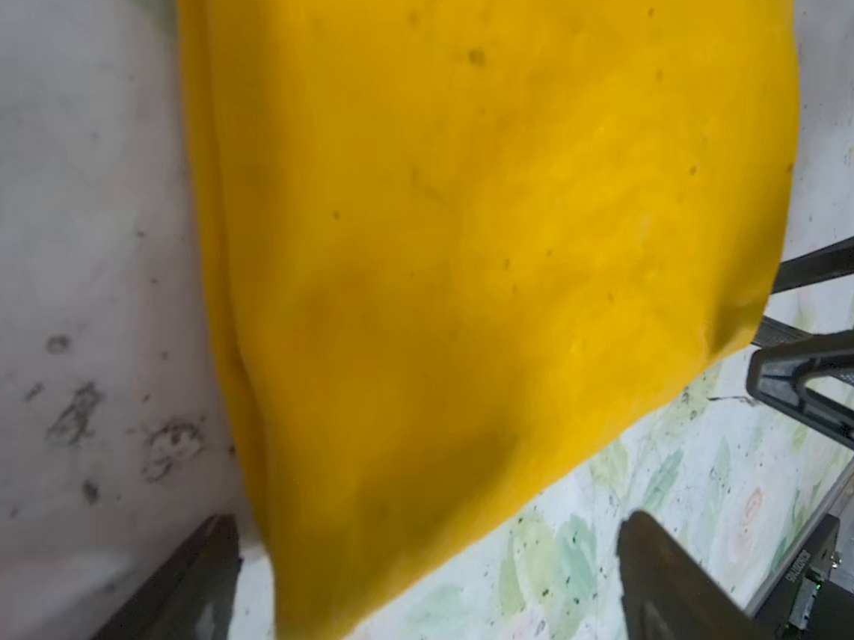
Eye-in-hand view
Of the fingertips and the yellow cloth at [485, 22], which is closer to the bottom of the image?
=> The fingertips are nearer the bottom of the image than the yellow cloth at [485, 22].
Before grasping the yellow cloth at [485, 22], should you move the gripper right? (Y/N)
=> Y
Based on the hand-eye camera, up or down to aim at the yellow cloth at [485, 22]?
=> Nudge it up.
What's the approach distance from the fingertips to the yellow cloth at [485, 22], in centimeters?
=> Approx. 3.5 cm.
